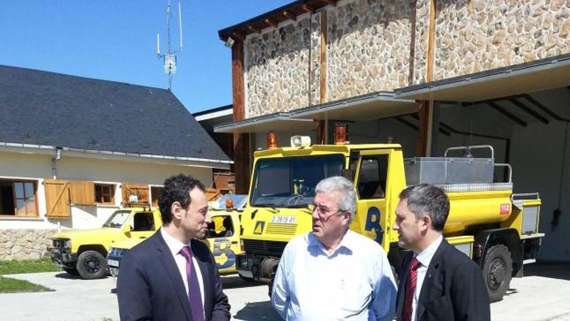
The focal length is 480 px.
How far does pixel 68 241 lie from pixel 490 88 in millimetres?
10276

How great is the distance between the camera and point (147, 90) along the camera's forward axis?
22750 mm

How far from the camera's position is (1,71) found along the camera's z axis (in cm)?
1831

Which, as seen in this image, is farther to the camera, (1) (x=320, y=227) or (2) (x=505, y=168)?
(2) (x=505, y=168)

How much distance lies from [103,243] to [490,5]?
10382 millimetres

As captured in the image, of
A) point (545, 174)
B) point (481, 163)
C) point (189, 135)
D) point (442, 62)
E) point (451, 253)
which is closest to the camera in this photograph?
point (451, 253)

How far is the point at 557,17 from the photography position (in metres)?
8.74

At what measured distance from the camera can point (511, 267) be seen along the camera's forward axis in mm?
8094

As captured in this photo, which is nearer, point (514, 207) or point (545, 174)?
point (514, 207)

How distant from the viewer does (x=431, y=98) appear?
1083 cm

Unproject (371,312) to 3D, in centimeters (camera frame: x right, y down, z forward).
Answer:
(51, 89, 279)

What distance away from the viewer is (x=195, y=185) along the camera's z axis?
2734mm

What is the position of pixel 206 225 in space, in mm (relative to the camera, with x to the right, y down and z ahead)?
(-449, 373, 2744)

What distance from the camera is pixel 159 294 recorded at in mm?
2404

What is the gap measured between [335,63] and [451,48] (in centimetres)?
370

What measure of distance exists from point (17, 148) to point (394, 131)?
1207 cm

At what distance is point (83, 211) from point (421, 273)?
15596 millimetres

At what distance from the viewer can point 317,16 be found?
45.8ft

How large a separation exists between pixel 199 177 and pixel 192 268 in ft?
56.8

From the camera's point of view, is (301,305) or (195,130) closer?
(301,305)

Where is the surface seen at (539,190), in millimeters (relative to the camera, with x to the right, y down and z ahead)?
(8191, 958, 15328)

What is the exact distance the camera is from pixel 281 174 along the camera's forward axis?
7.44m

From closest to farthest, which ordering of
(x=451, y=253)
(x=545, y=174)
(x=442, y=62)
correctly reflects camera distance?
(x=451, y=253), (x=442, y=62), (x=545, y=174)
